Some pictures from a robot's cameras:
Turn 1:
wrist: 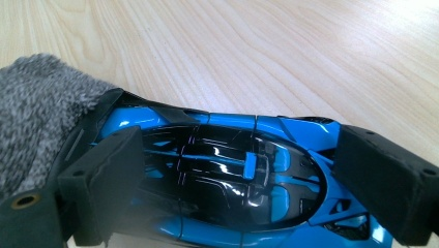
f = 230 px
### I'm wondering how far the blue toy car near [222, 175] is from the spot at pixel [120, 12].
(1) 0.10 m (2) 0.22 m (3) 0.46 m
2

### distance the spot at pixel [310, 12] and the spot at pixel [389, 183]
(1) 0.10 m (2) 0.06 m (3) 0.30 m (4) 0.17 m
4

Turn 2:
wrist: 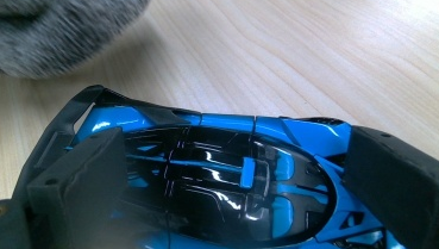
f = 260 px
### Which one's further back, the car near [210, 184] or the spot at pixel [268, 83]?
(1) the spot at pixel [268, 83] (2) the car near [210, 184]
1

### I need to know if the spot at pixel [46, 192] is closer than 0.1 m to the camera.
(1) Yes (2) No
1

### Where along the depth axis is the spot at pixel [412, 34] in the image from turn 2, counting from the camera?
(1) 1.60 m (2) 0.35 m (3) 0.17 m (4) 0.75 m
3

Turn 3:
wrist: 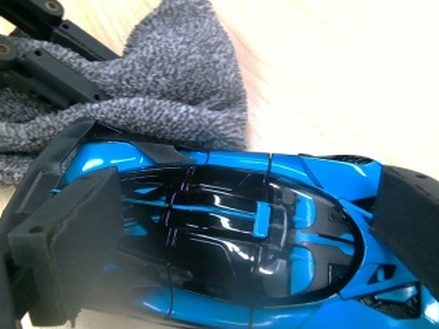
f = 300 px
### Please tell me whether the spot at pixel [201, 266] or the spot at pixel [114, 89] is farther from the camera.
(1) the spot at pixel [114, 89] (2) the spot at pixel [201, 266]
1

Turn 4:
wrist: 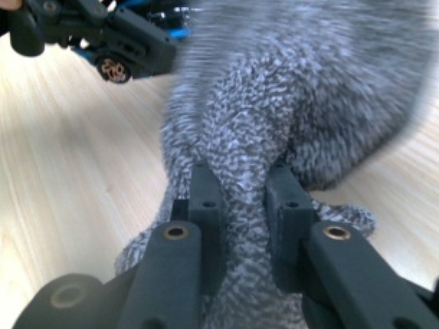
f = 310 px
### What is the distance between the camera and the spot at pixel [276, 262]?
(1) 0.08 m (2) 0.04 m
1

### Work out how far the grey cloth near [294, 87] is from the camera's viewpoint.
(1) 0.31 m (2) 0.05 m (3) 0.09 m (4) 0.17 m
3

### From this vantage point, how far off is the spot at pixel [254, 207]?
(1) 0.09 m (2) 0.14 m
1

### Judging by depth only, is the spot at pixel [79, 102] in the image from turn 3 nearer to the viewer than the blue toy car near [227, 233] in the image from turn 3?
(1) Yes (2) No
2

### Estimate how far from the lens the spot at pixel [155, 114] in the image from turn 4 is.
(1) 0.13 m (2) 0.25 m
2

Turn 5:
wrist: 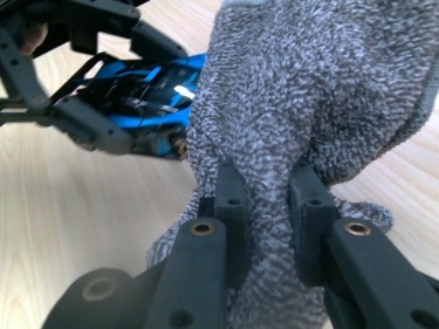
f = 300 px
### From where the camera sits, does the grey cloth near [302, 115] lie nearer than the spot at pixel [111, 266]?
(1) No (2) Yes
2

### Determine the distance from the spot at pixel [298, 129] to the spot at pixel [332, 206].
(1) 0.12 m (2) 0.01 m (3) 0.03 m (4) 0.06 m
3

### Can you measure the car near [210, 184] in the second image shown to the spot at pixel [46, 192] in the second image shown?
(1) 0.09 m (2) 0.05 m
2

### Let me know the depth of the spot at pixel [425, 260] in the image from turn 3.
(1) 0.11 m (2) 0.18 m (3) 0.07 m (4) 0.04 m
3

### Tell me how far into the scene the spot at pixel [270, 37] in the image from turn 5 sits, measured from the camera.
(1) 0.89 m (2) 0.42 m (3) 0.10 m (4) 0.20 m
3

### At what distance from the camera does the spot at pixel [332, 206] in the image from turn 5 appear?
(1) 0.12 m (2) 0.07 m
2

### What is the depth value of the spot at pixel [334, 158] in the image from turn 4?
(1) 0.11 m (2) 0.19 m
1

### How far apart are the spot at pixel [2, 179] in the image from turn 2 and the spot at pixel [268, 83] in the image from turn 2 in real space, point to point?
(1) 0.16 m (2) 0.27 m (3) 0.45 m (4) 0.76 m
1

